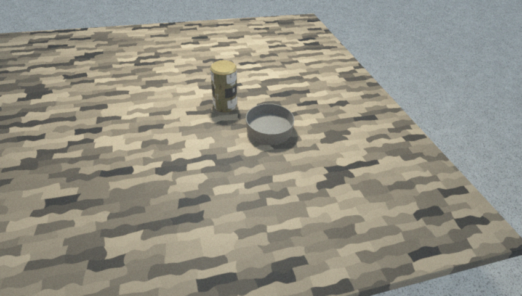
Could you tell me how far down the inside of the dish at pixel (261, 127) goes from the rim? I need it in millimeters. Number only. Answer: 30
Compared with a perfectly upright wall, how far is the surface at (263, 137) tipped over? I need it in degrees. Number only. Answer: 4
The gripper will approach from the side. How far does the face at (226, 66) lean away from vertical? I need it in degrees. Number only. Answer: 90
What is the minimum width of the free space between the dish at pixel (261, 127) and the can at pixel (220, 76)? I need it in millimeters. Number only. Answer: 60
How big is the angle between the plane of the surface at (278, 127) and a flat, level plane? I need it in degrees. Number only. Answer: 0
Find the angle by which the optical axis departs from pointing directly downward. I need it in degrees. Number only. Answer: 46
